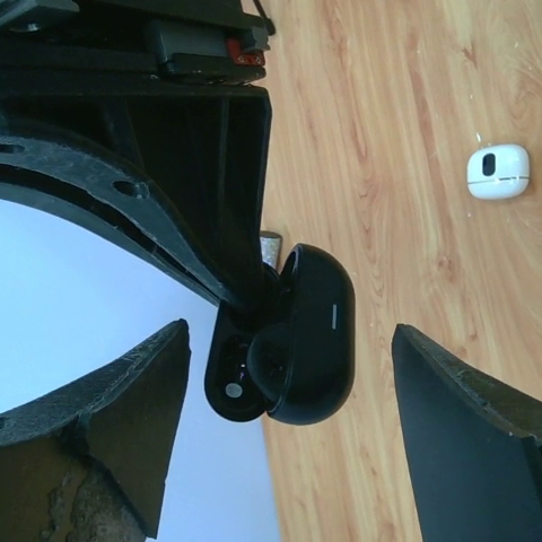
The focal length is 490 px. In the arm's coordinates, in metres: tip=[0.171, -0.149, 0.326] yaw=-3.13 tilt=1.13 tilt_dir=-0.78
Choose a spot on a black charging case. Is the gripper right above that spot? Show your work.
Black charging case: at (305, 339)
Going straight down, the gripper lands at: (319, 327)
Gap right in the image ≈ -0.002 m
Gap up in the image ≈ -0.004 m
Image right, in the arm's axes = (cos(yaw), sin(yaw)) = (cos(-3.13), sin(-3.13)) = (-1.000, -0.012)
Image up, in the arm's axes = (-sin(yaw), cos(yaw)) = (0.012, -1.000)
Move = gap right × image right + gap up × image up = -0.002 × (-1.000, -0.012) + (-0.004) × (0.012, -1.000) = (0.002, 0.004) m
New position = tip + move = (0.171, -0.149) + (0.002, 0.004) = (0.173, -0.145) m
Distance to move = √(0.002² + 0.004²) = 0.004 m
Lined up (within 0.02 m)? 0.004 < 0.02, so yes
